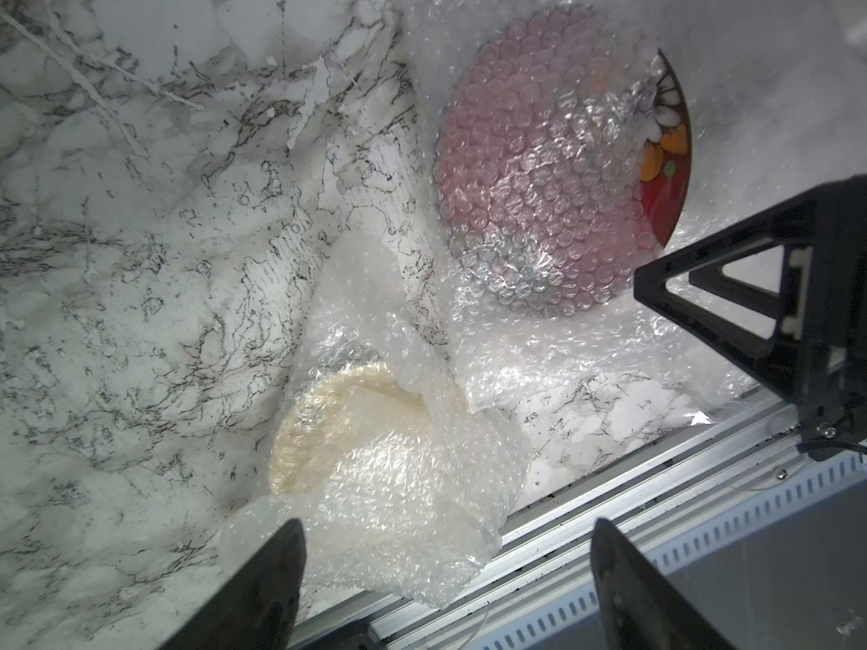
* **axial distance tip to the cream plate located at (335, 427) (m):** 0.12
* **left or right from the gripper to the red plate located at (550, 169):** right
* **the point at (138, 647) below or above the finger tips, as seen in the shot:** below
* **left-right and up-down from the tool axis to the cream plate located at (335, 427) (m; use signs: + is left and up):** +0.07, -0.07
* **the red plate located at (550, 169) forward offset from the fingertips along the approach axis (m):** 0.16
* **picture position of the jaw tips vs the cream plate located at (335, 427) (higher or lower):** lower
